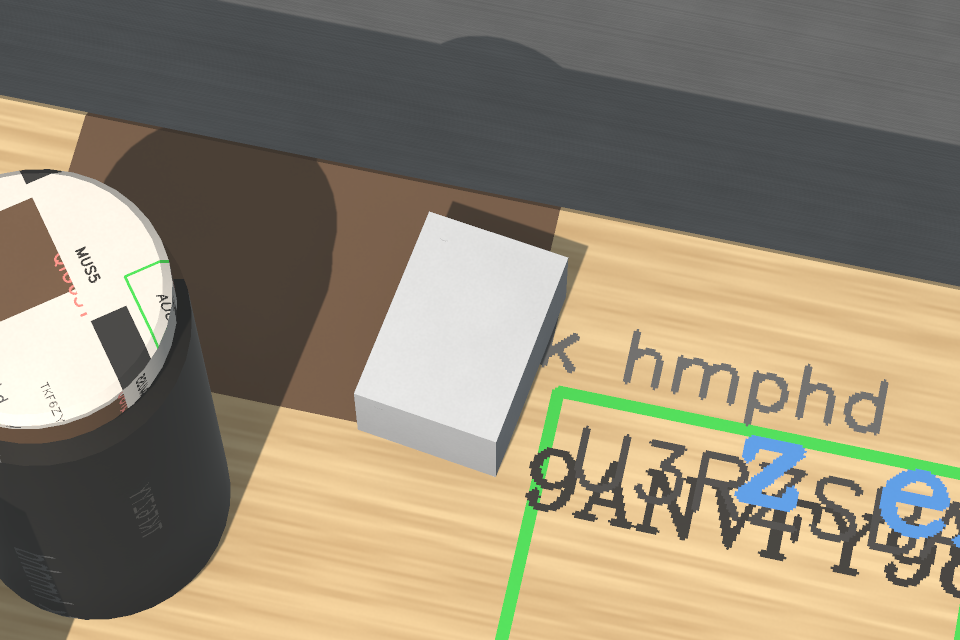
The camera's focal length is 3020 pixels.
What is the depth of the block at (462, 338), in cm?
81.4
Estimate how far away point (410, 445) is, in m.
0.822
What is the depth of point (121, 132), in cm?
86.1
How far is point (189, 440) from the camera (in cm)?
73.2
